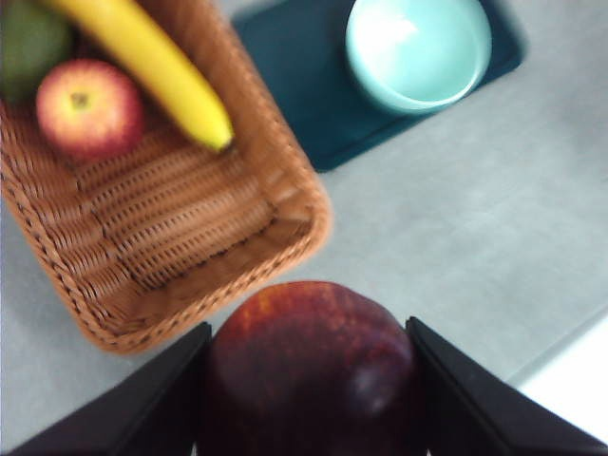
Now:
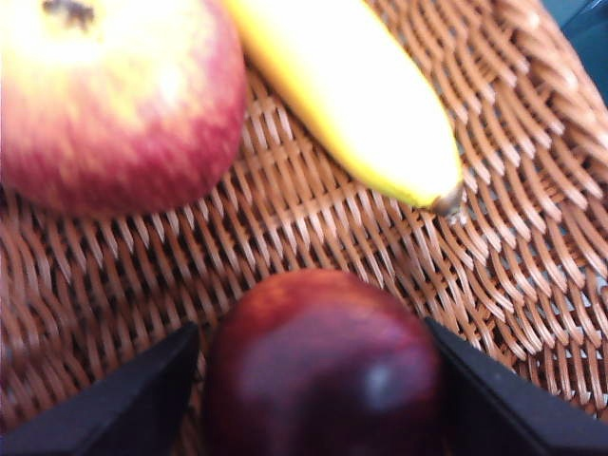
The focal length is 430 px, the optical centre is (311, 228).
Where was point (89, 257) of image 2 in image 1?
[90, 177]
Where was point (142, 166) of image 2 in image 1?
[108, 143]
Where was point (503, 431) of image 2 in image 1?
on the gripper
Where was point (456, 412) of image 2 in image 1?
on the gripper
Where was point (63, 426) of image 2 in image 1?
on the gripper
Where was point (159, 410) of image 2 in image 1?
on the gripper
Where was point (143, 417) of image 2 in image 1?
on the gripper
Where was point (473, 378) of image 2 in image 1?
on the gripper
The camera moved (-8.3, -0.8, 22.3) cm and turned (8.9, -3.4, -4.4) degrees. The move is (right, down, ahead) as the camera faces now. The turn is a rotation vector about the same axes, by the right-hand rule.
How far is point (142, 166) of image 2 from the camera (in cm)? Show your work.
Match in image 1: (108, 143)
Lens distortion: small
With the camera's turn undone = (108, 143) rotated by (-8.9, 3.4, 4.4) degrees = (146, 198)
Shift in y = 198 − 166 = 32 px
Pixels from centre = 198 − 228 = -30 px
Depth = (focal length × move down − pixels from centre × move ahead) / shift = (430 × (-0.8) − (-30) × 22.3) / 32 = (-344 − (-669)) / 32 = 325 / 32 = 10.2 cm
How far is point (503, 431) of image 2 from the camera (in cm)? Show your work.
Match in image 1: it moves with the camera, so can't triangulate
Estimated depth ≈ 7.9 cm
